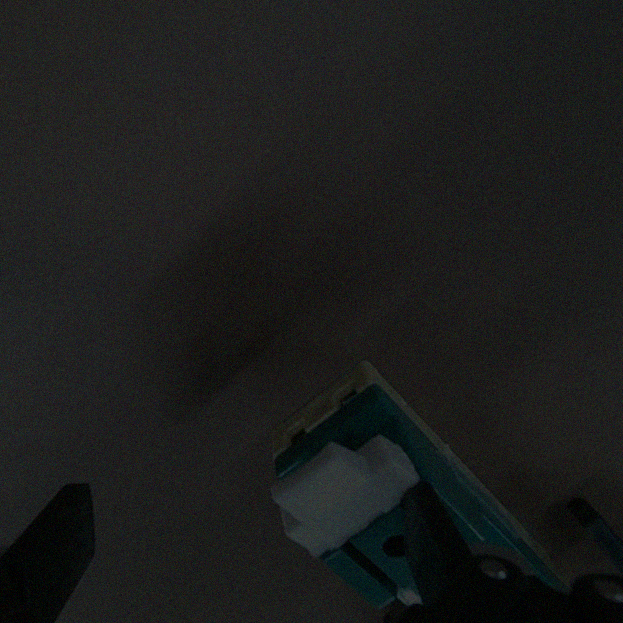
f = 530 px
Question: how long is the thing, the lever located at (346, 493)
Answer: 4.2cm

